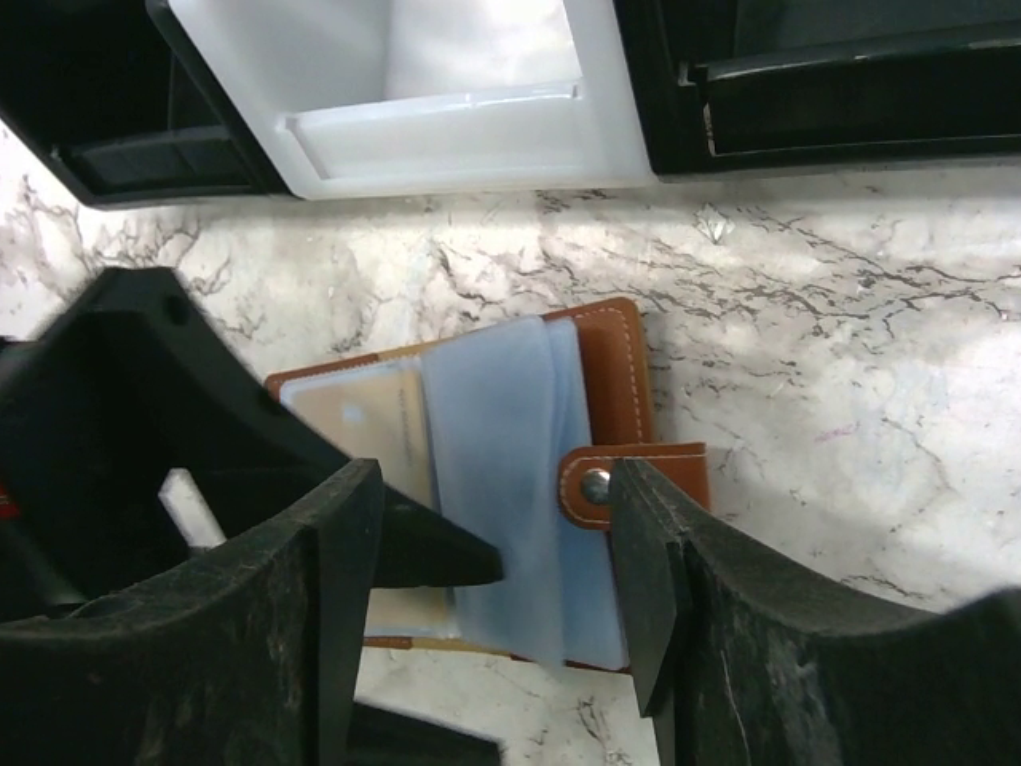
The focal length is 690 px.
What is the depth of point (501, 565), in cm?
19.7
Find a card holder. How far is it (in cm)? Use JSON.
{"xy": [540, 379], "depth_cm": 18.9}
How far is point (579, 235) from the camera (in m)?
0.212
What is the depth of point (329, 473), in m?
0.172
